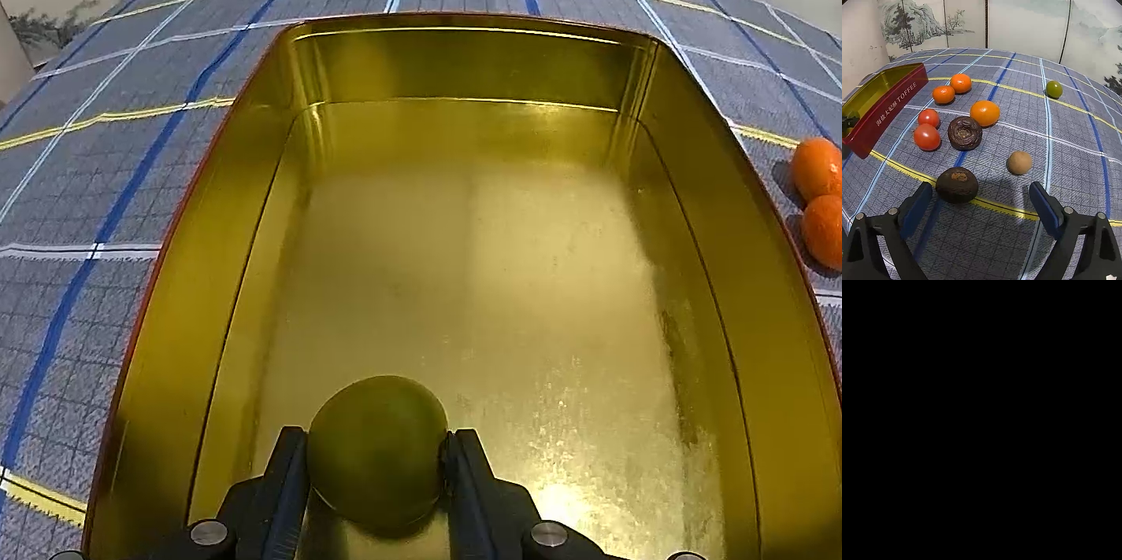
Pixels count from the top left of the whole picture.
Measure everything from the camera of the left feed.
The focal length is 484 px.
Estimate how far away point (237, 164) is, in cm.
15.8
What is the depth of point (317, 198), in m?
0.19
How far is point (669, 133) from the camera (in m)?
0.17
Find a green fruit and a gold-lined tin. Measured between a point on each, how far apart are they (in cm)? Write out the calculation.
Green fruit: pixel (379, 452), depth ≈ 10.2 cm
Gold-lined tin: pixel (769, 287), depth ≈ 11.3 cm
Difference in the image plane ≈ 12.7 cm
Depth difference = 11.3 - 10.2 = 1.1 cm
Straight-line distance = sqrt(difference in the image plane^2 + depth difference^2) = sqrt(12.7^2 + 1.1^2) = 12.7 cm
